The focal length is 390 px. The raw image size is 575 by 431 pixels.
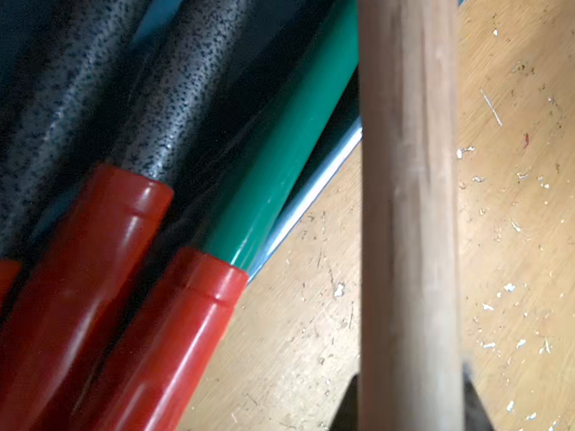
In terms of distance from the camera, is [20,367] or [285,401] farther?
[285,401]

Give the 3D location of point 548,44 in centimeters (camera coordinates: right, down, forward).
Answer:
(20.0, -12.4, 25.6)

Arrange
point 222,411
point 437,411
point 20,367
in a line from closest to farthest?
point 437,411
point 20,367
point 222,411

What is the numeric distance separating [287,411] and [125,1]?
21.6cm

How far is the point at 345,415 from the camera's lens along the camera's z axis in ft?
0.26

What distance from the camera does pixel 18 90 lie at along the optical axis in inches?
5.39

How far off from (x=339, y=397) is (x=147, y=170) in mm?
188

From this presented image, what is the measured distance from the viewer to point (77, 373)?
0.14 metres

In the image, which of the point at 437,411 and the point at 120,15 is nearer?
the point at 437,411

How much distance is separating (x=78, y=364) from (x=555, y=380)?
0.36 meters

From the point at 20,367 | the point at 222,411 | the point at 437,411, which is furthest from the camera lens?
the point at 222,411

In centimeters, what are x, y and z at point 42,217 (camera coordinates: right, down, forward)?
(-7.1, -0.1, 14.6)

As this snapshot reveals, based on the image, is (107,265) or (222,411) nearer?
(107,265)

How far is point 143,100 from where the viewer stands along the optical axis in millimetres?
148

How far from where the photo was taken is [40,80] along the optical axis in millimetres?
136

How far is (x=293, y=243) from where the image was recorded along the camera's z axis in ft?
0.78

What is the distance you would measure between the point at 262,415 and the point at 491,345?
17.5cm

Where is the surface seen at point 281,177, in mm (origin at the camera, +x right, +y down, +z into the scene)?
(-1, -14, 153)

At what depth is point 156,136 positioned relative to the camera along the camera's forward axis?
14.7cm

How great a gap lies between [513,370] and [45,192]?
1.080 feet

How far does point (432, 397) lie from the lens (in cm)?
6.5

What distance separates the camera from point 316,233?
241 mm
